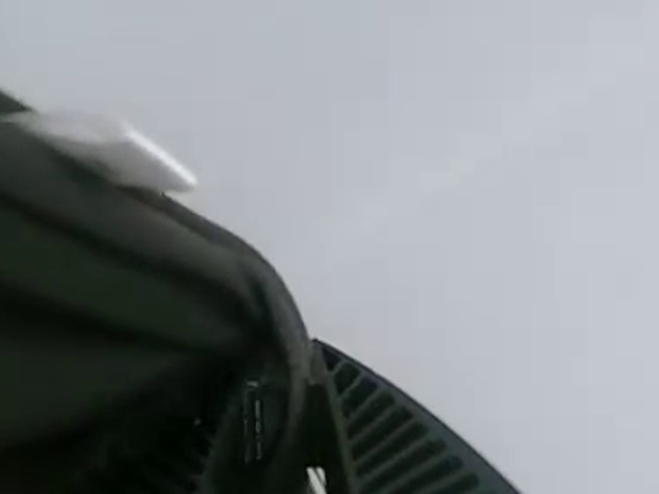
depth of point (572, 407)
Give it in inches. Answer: 18.3
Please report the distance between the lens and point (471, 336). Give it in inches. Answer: 18.8
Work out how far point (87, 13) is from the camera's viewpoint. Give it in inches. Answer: 19.3
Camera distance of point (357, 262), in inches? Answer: 19.3
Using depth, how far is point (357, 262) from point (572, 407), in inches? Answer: 6.0
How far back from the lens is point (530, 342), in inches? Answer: 18.5
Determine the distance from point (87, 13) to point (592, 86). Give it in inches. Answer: 12.0
